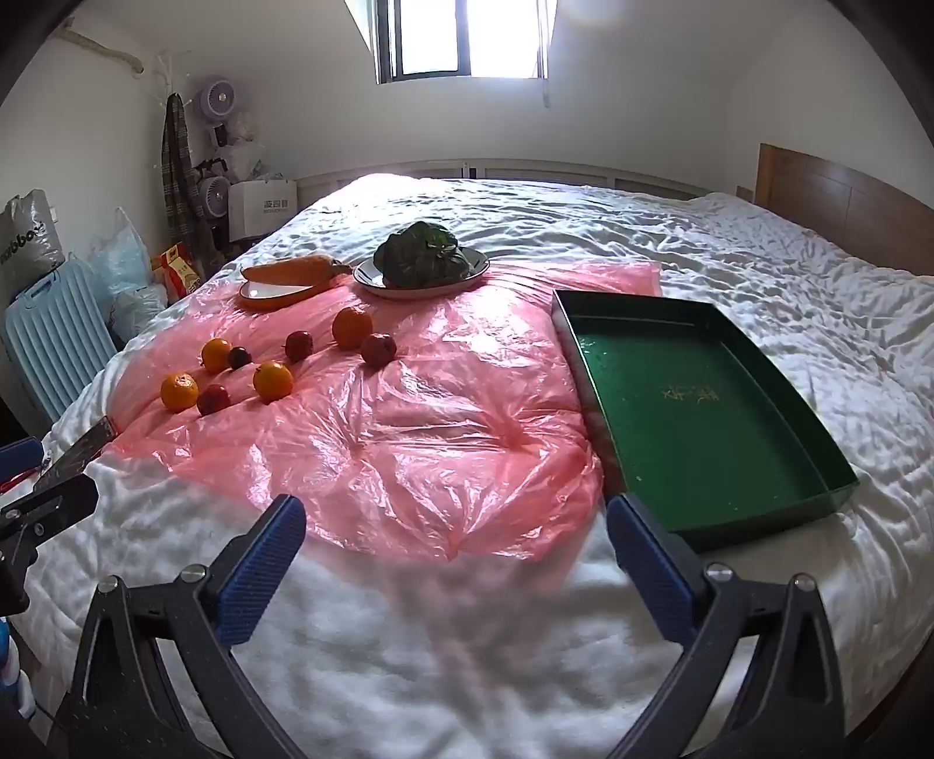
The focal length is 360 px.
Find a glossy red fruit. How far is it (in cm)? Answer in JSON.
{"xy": [377, 349], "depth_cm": 31.5}
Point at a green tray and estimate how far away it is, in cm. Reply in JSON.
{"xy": [695, 422], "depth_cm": 24.7}
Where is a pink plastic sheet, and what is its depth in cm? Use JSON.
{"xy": [455, 449], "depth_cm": 23.4}
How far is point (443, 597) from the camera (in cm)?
15.6
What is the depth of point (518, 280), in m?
0.456
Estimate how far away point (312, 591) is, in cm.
14.8
